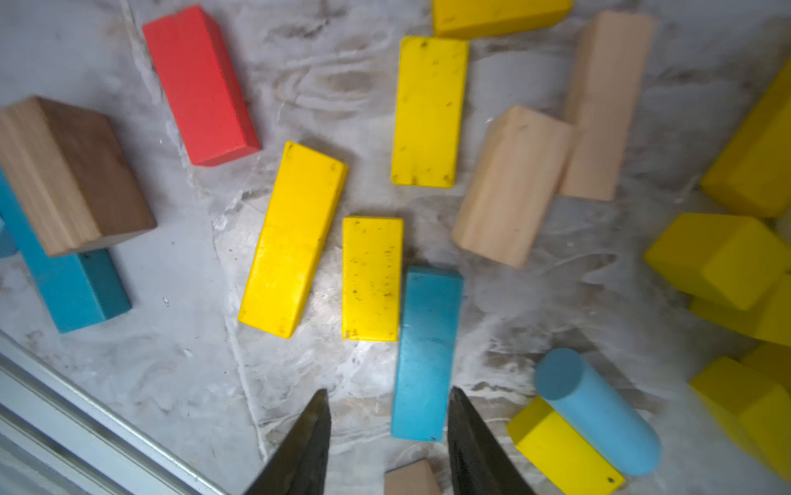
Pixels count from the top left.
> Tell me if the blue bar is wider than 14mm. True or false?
true
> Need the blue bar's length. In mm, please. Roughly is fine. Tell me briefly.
The estimated length of the blue bar is 91mm.
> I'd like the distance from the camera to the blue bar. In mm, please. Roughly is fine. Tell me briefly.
Looking through the camera, the blue bar is about 145mm away.
